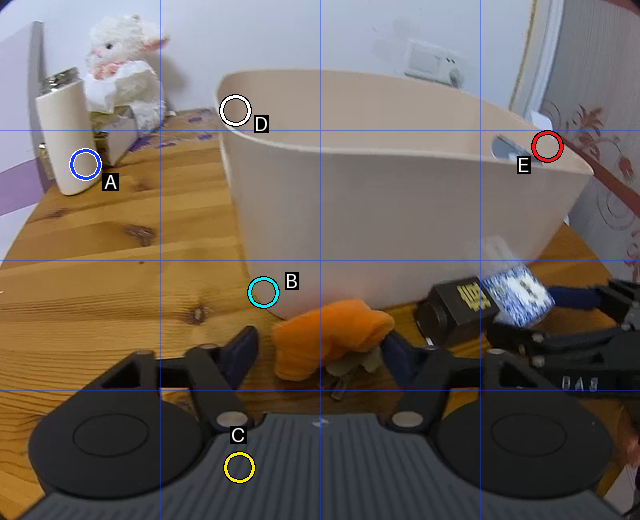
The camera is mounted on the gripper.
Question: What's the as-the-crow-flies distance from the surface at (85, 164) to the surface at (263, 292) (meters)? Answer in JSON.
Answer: {"answer_m": 0.301}

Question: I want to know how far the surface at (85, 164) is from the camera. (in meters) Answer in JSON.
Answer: {"answer_m": 0.262}

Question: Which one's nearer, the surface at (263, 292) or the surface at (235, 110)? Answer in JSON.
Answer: {"answer": "surface at (263, 292)"}

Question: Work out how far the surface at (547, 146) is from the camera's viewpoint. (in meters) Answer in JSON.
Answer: {"answer_m": 0.219}

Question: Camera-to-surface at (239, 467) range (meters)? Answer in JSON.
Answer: {"answer_m": 0.044}

